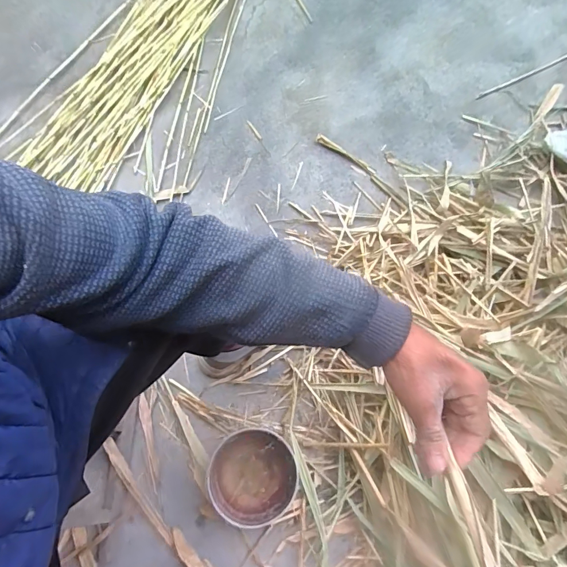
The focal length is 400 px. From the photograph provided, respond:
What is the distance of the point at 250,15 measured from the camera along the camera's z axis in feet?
3.973

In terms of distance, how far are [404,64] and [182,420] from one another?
1.123 m

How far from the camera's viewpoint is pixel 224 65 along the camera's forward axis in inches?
45.57

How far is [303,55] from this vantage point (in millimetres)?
1192

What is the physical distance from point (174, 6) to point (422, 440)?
4.488 ft

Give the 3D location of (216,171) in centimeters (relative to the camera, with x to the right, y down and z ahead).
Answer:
(-17.8, -29.5, 105.2)

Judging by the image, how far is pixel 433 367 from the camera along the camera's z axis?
0.342 m

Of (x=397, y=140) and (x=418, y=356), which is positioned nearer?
(x=418, y=356)

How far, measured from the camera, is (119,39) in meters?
1.183

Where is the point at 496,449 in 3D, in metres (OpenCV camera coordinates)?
(0.353, 0.274, 0.662)

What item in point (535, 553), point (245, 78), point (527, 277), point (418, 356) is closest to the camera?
point (418, 356)

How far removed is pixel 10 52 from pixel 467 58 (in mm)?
1383

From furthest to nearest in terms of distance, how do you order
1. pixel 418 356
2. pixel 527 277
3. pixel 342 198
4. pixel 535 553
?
pixel 342 198 > pixel 527 277 > pixel 535 553 > pixel 418 356

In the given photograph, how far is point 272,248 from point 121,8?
1.304m

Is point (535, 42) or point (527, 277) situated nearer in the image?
point (527, 277)

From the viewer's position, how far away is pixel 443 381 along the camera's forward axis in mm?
337

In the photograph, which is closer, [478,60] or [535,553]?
[535,553]

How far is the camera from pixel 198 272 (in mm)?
324

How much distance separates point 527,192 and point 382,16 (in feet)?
2.355

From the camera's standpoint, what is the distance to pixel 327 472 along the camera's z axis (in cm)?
79.4

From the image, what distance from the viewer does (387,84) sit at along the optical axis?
1.137m

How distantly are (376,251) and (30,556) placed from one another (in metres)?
0.805

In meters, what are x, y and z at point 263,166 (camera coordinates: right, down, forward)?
(-0.052, -0.307, 1.052)
